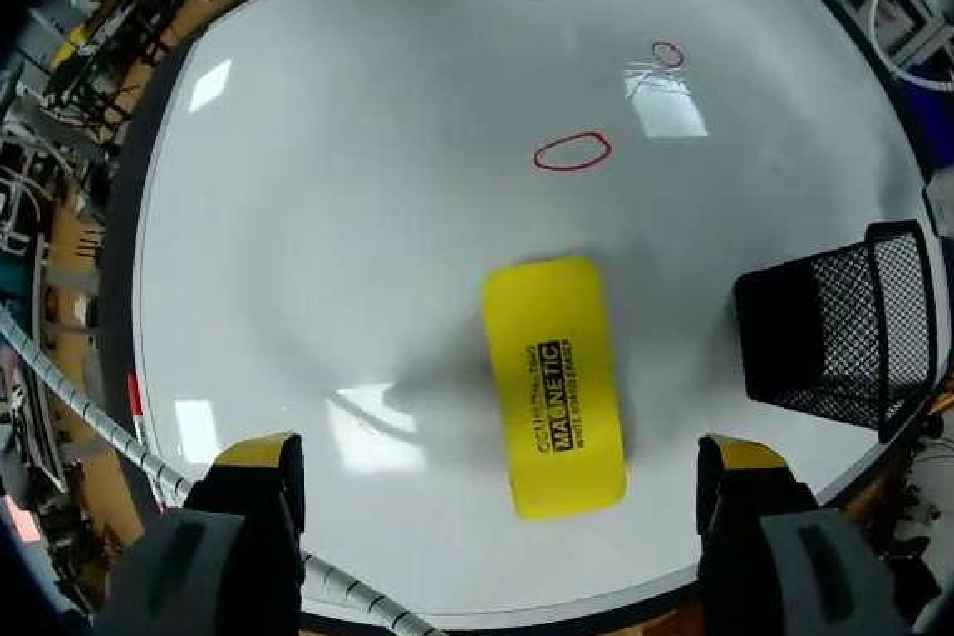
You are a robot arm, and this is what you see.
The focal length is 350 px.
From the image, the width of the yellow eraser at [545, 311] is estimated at 47 mm.
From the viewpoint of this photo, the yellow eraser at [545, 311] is 141 mm away.
